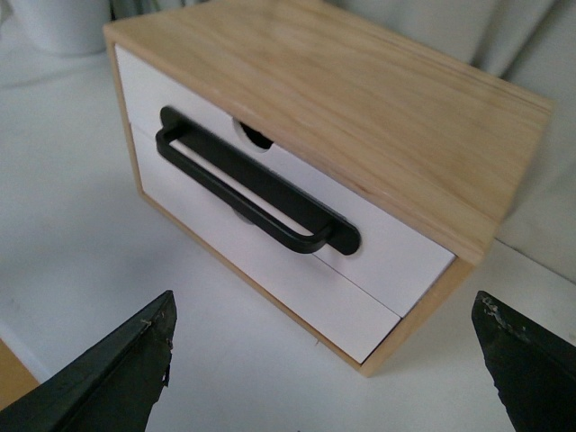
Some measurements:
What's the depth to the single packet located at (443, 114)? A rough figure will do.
There isn't a single packet in this view.

